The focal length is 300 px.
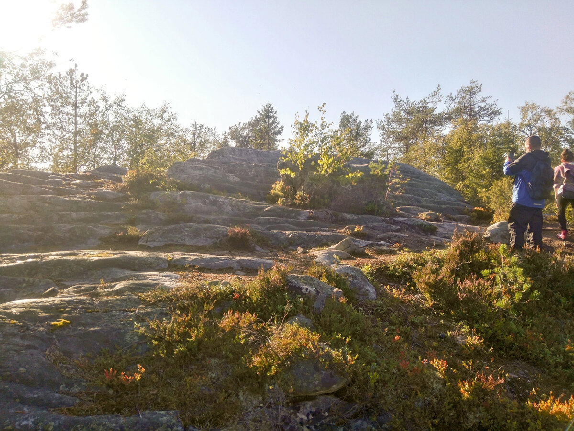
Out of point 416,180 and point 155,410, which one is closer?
point 155,410

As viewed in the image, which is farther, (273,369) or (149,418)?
(273,369)

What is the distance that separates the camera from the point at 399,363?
14.6 feet

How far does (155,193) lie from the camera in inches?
573

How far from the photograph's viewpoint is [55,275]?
6.71 metres

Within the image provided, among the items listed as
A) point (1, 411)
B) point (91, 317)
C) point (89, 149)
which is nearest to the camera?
point (1, 411)

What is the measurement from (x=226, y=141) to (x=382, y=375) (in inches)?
2823

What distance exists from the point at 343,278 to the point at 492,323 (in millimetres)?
2947

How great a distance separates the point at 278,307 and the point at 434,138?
158 ft

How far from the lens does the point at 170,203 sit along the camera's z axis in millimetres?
13867

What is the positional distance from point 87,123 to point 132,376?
48459 millimetres

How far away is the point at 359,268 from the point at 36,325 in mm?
6494

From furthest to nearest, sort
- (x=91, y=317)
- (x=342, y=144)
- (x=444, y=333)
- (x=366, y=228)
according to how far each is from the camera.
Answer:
(x=342, y=144), (x=366, y=228), (x=444, y=333), (x=91, y=317)

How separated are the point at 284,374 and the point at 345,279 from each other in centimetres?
309

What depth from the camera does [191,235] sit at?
432 inches

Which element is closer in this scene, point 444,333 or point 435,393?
point 435,393

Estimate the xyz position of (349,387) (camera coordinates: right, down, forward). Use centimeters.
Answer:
(85, 233, 408)

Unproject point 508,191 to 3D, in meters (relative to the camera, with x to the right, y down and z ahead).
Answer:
(13.55, -1.45, 18.41)

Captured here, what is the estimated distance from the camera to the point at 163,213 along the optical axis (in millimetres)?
12828

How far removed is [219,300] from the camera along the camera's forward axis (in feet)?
18.5

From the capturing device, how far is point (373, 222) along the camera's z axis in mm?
15219

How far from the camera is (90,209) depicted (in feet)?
41.3

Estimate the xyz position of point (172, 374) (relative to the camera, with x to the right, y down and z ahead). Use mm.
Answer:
(-1525, 2127, 4027)
